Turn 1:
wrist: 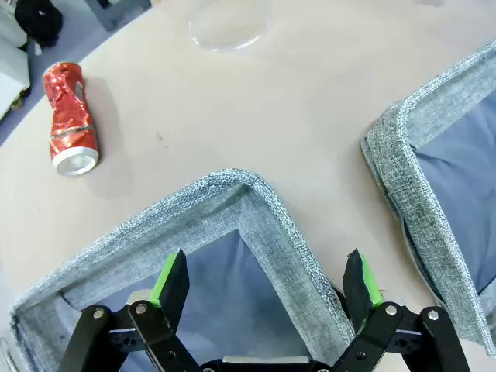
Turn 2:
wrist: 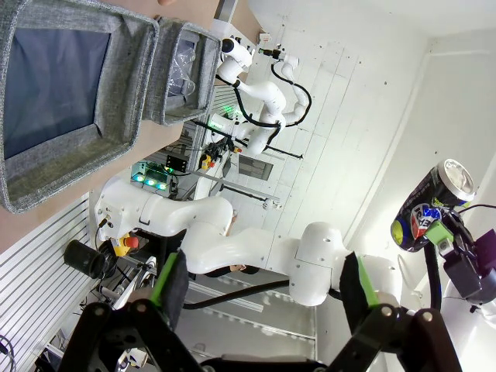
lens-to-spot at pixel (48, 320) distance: 595 millimeters
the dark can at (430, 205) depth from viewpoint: 246 millimeters
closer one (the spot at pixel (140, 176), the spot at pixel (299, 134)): The spot at pixel (140, 176)
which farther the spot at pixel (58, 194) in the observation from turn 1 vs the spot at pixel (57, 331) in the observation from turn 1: The spot at pixel (58, 194) in the observation from turn 1
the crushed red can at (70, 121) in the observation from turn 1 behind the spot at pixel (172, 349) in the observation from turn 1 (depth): 160 millimeters
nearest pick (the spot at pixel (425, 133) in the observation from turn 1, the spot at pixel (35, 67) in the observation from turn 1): The spot at pixel (425, 133) in the observation from turn 1
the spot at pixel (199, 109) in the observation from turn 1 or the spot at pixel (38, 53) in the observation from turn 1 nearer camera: The spot at pixel (199, 109) in the observation from turn 1
